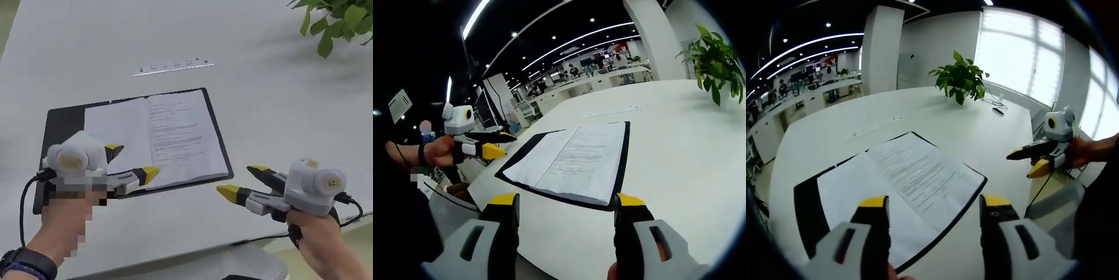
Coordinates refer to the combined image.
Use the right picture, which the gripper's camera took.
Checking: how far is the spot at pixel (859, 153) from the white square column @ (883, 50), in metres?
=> 2.726
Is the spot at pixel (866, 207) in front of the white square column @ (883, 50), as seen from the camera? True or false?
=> true
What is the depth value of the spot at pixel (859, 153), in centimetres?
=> 33.1
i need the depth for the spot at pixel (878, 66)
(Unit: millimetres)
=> 2132
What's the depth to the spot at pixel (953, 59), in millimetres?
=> 2209
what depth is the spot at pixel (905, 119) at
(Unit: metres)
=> 0.562
